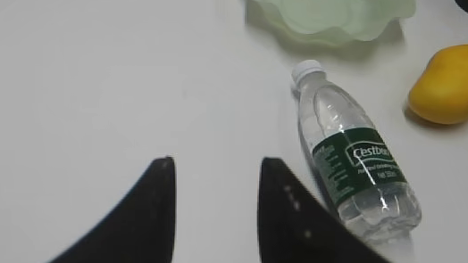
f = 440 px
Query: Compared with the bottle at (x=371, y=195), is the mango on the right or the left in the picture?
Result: right
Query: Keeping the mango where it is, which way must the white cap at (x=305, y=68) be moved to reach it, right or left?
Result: right
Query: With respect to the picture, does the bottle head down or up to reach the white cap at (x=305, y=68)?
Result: up
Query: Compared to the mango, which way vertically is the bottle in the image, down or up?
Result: down
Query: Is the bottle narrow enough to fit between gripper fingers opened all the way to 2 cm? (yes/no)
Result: no
